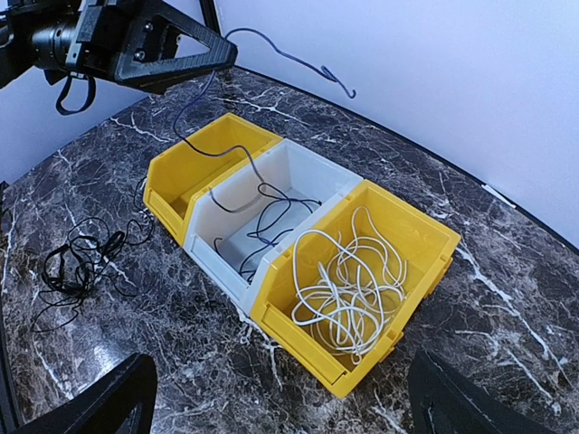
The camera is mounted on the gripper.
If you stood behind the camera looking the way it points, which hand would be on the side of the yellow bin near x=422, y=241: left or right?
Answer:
Right
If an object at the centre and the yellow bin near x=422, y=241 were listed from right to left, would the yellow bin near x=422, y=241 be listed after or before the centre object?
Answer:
Before
